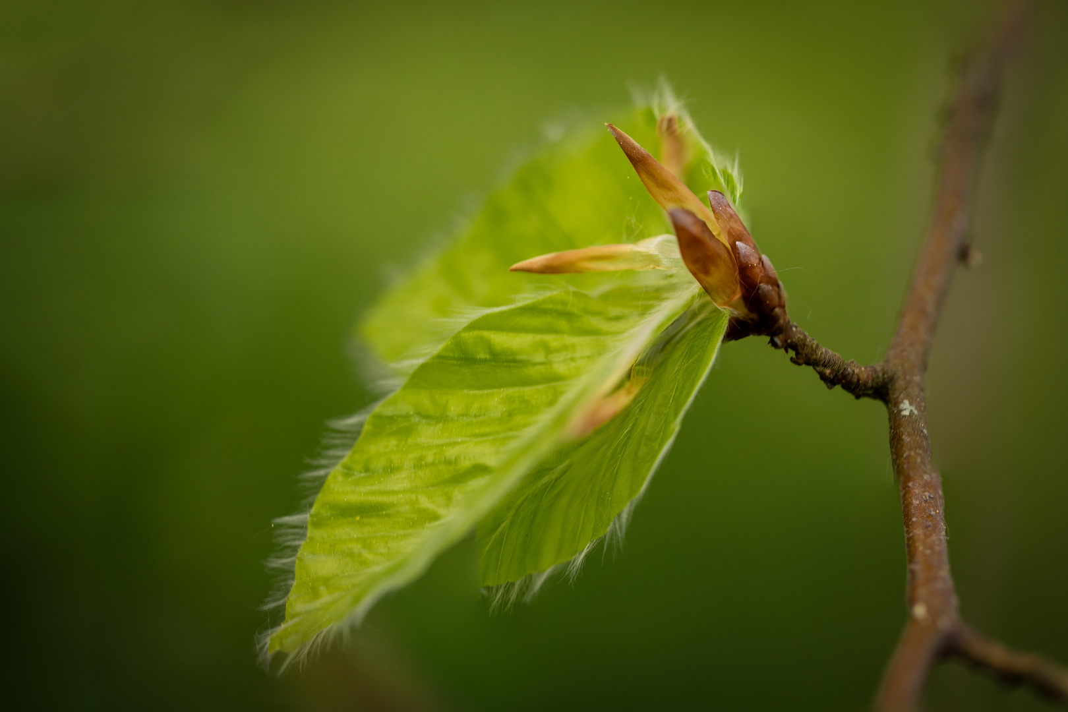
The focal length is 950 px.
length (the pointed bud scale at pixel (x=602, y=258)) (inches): 0.4
